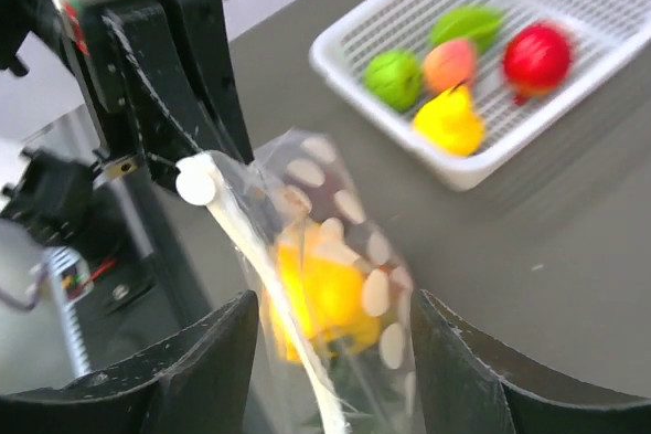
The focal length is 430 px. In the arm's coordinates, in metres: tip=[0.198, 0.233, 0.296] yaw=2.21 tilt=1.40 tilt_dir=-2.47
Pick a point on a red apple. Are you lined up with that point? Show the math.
Red apple: at (539, 54)
Where the gripper would land if lowered vertically: (401, 415)
Gap right in the picture ~ 0.177 m
Gap up in the picture ~ 0.339 m
Picture right, in the arm's axes = (cos(yaw), sin(yaw)) = (cos(2.21), sin(2.21)) = (-0.597, 0.803)
Picture up, in the arm's axes = (-sin(yaw), cos(yaw)) = (-0.803, -0.597)
Move = gap right * picture right + gap up * picture up = 0.177 * (-0.597, 0.803) + 0.339 * (-0.803, -0.597) = (-0.378, -0.060) m
Target = tip + move = (0.198, 0.233) + (-0.378, -0.060) = (-0.180, 0.173) m
Distance to move = sqrt((-0.378)**2 + (-0.060)**2) = 0.383 m
Lined up (within 0.02 m)? 0.383 >= 0.02, so no
